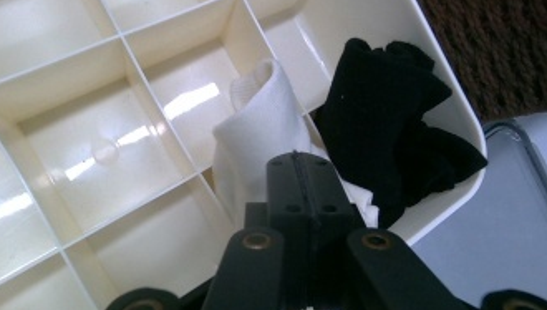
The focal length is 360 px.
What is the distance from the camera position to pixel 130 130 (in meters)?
0.183

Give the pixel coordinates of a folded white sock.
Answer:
(256, 118)

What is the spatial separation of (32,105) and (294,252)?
14.5 centimetres

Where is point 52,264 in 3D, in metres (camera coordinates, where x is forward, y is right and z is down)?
(0.165, -0.105, 0.052)

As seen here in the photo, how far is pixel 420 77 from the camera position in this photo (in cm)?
13.9

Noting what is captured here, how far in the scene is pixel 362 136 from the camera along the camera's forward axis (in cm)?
14.7

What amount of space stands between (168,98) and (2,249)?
105mm

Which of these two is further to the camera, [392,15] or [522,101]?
[522,101]

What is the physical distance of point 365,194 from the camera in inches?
5.97

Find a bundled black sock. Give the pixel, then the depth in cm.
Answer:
(387,128), 14.5 cm

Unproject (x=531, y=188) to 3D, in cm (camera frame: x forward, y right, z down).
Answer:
(28.0, 19.8, 2.6)

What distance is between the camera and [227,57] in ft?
0.681

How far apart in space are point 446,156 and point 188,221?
0.131 m

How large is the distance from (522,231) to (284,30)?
0.230 metres

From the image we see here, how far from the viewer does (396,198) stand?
0.162 metres

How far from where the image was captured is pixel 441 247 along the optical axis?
24.5 centimetres

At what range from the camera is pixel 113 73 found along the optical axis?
173 mm

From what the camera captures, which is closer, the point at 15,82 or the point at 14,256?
the point at 15,82

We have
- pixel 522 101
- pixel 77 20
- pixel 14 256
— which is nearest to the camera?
pixel 14 256
